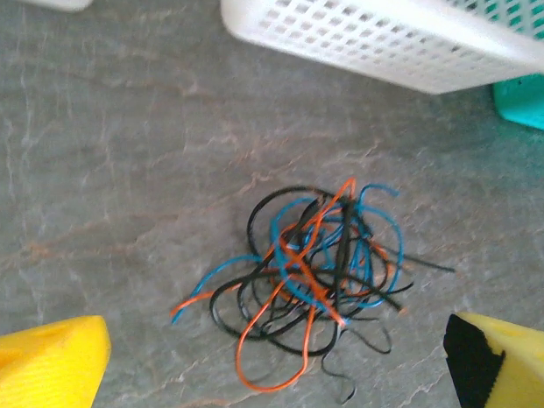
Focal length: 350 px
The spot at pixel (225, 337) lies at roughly 195 mm from the camera.
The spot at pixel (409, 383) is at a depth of 237 mm.
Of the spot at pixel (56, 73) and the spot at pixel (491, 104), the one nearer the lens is the spot at pixel (56, 73).
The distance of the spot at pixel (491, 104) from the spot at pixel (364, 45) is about 195 mm.
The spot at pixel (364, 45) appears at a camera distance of 209 mm.
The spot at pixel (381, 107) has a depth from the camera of 273 mm.
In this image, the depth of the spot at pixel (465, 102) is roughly 315 mm.
